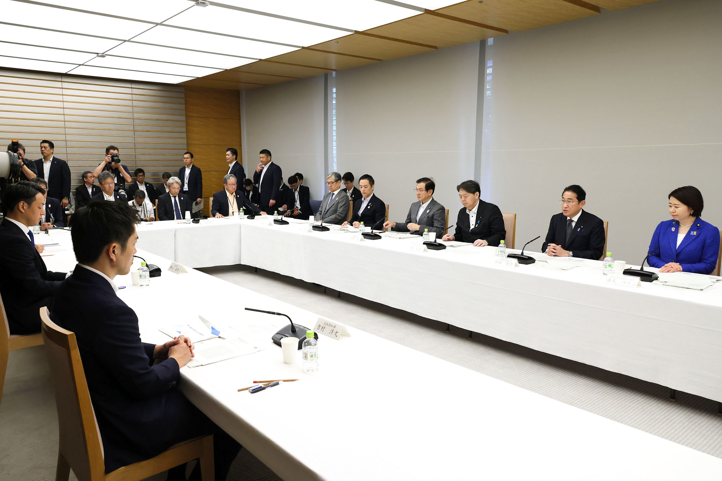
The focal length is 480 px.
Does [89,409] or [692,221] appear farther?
[692,221]

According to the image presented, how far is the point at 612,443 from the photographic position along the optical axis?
128cm

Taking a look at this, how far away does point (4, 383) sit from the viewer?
301cm

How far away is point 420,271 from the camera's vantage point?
393 centimetres

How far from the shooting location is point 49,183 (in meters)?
7.46

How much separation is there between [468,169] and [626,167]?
198cm

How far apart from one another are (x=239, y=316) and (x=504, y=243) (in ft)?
7.82

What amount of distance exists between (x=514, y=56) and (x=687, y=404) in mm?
4487

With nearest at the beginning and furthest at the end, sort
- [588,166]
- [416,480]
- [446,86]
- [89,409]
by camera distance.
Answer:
[416,480] < [89,409] < [588,166] < [446,86]

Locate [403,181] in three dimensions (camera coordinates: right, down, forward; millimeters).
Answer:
(653, -910, 7445)

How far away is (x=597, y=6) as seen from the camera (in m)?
4.68

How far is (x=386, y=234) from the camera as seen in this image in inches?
191

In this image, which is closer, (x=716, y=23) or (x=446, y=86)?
(x=716, y=23)

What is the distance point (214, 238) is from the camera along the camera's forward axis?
5898 millimetres

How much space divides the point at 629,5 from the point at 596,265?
9.31 ft

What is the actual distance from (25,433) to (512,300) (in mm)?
2946

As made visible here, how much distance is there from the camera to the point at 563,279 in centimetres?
304

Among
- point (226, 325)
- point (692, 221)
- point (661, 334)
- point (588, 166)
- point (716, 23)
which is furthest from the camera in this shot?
point (588, 166)

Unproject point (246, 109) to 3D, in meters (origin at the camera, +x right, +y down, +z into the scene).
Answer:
(-2.48, -2.84, 10.45)

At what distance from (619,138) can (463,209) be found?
76.1 inches

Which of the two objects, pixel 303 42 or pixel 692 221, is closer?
pixel 692 221

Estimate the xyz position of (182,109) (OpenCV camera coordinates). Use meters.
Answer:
(-3.59, -2.64, 9.71)

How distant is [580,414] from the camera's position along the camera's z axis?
145cm
